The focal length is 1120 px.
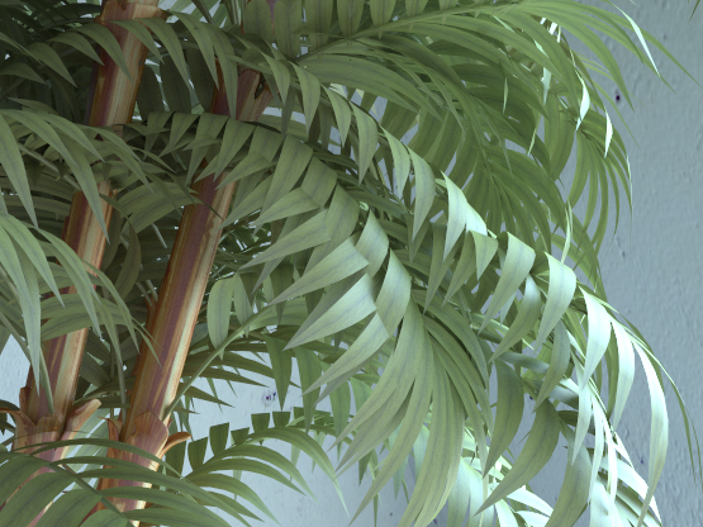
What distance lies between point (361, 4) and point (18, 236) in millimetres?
309

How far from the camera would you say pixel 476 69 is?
757 mm

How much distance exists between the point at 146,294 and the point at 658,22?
3.39 feet

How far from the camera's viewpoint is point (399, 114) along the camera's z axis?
819 millimetres

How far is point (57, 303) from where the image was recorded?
59cm

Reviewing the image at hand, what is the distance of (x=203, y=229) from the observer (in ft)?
2.34

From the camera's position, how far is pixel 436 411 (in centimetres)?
52

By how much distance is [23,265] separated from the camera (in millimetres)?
475

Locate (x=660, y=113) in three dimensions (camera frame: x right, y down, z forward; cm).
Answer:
(44, -21, 161)

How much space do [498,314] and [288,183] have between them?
4.92 ft

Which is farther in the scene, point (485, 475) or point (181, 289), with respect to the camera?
point (181, 289)

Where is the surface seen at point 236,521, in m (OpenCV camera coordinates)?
(-0.22, 0.49, 2.14)

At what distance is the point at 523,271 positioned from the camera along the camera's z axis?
0.54 m

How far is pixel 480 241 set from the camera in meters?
0.55

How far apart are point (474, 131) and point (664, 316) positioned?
3.51ft

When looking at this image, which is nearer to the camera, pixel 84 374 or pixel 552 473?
pixel 84 374

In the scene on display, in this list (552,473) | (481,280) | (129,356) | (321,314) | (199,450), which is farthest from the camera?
(552,473)

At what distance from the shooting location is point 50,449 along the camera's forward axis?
0.62 m

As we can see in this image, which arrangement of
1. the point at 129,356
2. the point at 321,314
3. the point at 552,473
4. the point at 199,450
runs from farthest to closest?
the point at 552,473
the point at 199,450
the point at 129,356
the point at 321,314

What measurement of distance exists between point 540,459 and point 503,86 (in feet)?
0.97

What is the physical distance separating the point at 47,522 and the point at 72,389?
0.52 feet

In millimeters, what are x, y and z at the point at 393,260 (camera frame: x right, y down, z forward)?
(20, -1, 544)

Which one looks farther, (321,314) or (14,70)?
(14,70)
